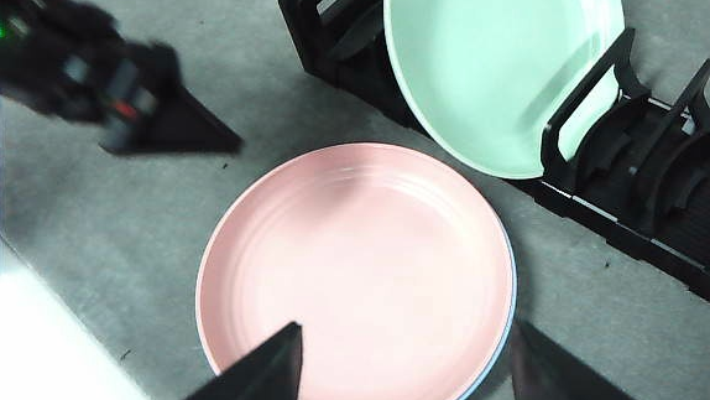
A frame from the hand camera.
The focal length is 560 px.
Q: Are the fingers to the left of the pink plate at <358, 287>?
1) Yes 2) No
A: 2)
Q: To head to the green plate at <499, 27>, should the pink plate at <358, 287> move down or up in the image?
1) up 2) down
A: 1)
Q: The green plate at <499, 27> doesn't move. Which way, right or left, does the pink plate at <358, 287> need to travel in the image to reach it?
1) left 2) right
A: 2)
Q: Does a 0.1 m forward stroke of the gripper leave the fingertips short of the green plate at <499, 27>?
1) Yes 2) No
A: 1)
